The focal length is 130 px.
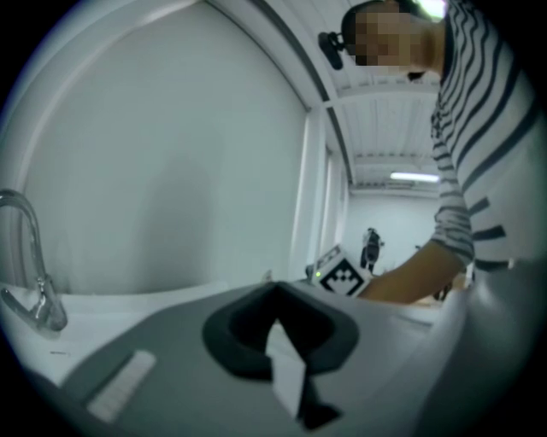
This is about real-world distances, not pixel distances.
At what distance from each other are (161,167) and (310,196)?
1080 mm

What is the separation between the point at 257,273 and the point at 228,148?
0.758 metres

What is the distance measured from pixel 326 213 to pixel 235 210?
5.611 ft

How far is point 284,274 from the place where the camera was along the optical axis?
1.107m

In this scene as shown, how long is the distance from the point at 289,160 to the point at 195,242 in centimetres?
93.4

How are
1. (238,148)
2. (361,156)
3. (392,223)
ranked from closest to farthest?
(238,148)
(361,156)
(392,223)

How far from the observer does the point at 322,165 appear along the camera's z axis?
123.8 cm

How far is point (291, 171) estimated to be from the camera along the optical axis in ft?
3.497

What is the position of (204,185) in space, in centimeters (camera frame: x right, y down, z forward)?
(-29.6, -14.1, 49.7)

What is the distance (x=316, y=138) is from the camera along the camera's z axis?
3.928 ft

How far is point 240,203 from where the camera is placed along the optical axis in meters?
0.665

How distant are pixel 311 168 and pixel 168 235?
3.990 ft

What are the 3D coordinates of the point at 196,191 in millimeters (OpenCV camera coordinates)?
(-318, -111, 468)

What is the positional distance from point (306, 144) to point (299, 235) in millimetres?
963

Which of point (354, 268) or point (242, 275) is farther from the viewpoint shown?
point (242, 275)

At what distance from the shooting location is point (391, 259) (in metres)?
2.917

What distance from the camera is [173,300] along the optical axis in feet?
0.893

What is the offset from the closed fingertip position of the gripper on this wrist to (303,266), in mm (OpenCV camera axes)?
(249, 371, 975)

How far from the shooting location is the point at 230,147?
575 millimetres

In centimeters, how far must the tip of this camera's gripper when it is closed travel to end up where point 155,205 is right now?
49.1

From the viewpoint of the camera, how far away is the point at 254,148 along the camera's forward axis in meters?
0.705

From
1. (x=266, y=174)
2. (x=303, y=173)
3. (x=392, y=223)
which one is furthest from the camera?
(x=392, y=223)

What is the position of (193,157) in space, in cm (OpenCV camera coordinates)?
(-32.7, -24.9, 44.0)

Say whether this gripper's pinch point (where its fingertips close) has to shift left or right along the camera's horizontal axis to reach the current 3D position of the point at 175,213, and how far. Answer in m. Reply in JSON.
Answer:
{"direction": "left", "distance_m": 0.376}

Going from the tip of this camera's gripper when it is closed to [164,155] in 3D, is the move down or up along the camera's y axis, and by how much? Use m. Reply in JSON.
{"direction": "up", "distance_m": 0.280}

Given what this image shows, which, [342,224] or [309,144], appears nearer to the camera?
[309,144]

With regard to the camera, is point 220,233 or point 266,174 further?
point 266,174
